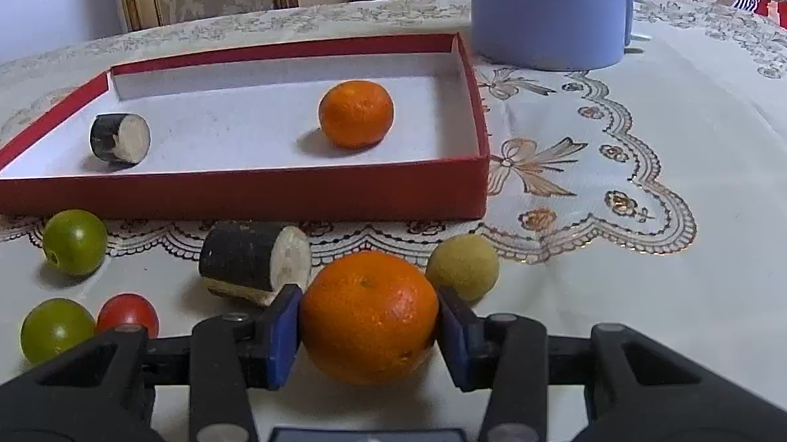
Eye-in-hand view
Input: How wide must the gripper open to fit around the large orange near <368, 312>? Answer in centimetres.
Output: Looks like 3.6cm.
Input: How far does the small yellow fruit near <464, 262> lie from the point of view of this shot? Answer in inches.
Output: Approximately 7.1in.
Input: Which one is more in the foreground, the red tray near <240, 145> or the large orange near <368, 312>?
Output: The large orange sits closer.
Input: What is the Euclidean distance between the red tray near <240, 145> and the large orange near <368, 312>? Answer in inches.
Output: Around 8.7in, point to point.
